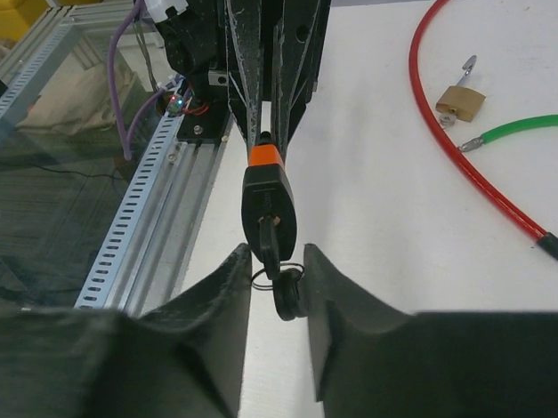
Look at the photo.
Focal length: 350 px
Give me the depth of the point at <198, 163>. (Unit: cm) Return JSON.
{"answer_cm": 48.7}
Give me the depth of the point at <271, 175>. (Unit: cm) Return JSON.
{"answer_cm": 14.8}
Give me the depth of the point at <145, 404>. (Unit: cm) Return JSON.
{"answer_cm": 4.2}
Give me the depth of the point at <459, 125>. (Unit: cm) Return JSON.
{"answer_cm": 43.7}
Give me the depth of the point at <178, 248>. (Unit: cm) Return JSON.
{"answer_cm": 41.9}
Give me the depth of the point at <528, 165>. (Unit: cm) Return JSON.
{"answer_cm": 39.0}
